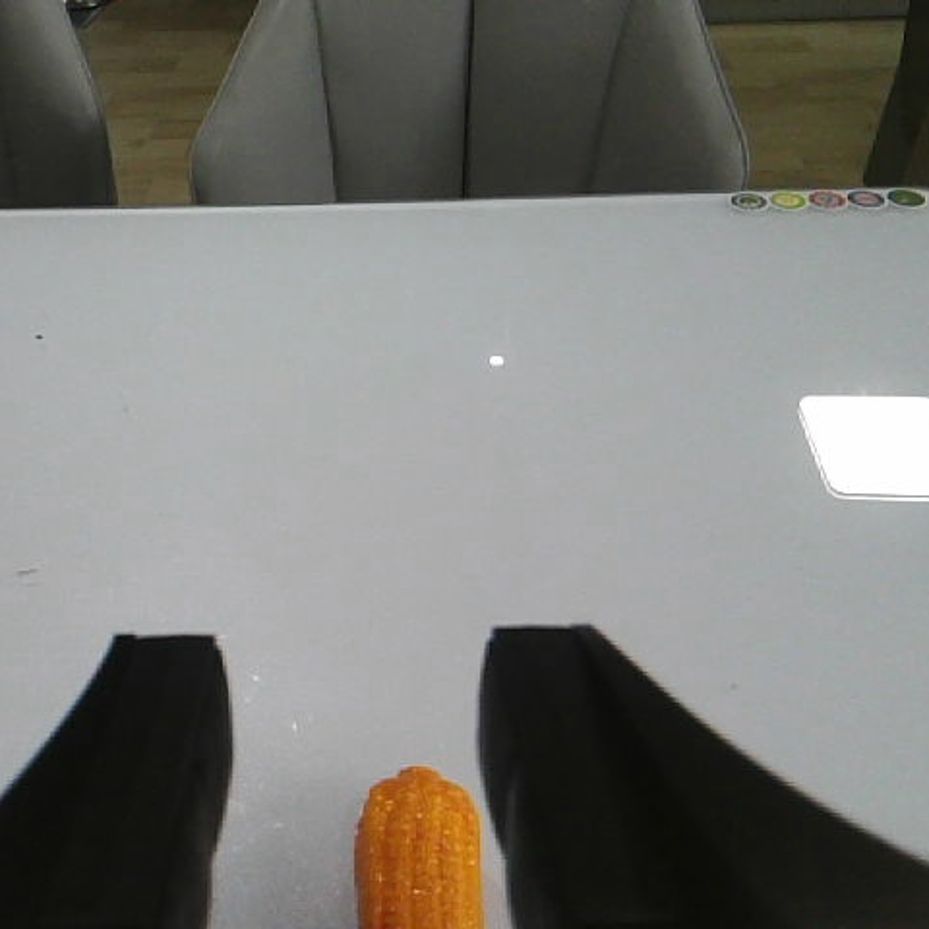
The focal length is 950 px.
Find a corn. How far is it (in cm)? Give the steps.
Pixel: (419, 833)
Opposite edges: (357, 847), (479, 847)
Size in pixels = 479 - 357 = 122 px
True size: about 4.3 cm
Depth = focal length * true size / size in pixels = 950 * 4.3 / 122 = 33.5 cm
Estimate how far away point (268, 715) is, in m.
0.43
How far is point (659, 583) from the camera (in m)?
0.47
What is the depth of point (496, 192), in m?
0.90
